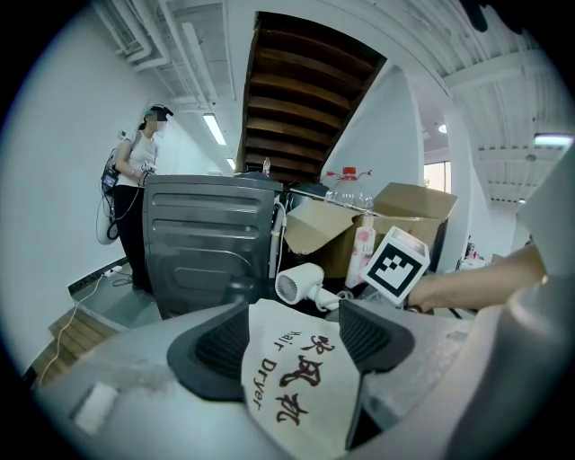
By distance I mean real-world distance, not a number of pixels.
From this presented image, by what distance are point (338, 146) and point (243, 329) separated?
234.8 centimetres

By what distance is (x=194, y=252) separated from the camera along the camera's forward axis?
426mm

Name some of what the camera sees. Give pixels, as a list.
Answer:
- person [138, 181]

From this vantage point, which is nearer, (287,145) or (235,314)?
(235,314)

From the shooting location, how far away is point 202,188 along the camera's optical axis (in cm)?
40.2

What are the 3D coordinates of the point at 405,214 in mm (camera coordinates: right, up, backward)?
(706, 114, -687)

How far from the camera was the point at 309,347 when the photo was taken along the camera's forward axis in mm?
114

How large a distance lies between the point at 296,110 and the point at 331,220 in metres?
1.568

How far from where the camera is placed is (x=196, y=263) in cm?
43.3

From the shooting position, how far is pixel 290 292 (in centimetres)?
27.3

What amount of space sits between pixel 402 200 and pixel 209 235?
111.6 centimetres

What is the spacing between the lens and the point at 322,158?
6.054ft

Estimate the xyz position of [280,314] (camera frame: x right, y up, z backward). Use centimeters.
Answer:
(-1.5, -12.0, -18.0)

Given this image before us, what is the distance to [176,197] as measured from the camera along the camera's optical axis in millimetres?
384

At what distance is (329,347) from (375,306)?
3.50 inches

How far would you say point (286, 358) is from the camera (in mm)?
97

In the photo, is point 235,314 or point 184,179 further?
point 184,179
